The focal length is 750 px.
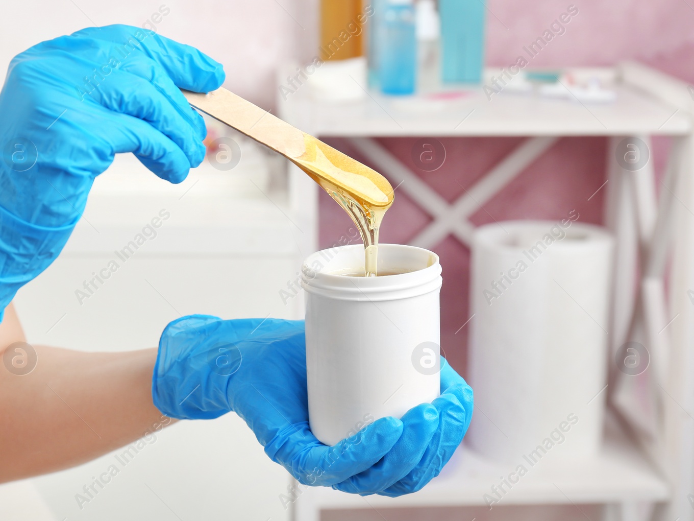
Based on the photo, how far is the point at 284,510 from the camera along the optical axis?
1215 millimetres

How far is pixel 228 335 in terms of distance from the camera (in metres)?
0.76

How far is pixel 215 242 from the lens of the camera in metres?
1.13

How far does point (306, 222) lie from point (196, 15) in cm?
53

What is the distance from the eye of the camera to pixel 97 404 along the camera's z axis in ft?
2.54

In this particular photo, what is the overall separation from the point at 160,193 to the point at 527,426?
754 mm

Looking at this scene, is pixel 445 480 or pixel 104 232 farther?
pixel 445 480

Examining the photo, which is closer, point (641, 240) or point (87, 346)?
point (87, 346)

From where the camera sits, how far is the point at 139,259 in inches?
44.5

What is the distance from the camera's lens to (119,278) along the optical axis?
1.15 metres

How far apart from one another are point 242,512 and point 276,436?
632mm

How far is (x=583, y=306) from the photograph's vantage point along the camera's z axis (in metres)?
1.28

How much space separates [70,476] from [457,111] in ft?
2.80

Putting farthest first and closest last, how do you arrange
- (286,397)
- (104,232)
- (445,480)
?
(445,480)
(104,232)
(286,397)

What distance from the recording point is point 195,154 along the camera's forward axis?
65cm

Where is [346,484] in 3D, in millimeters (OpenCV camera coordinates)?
(-1, 190, 636)

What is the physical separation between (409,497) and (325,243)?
0.54 meters

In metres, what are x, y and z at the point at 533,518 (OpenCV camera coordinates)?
(0.42, 0.58, 1.70)

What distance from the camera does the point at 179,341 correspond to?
0.77 meters

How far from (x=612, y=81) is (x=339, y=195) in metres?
1.05

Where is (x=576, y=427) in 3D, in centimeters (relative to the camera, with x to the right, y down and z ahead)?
(41, 30, 135)

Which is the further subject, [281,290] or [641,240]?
[641,240]

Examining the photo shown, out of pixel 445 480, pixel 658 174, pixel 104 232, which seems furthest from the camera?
pixel 658 174
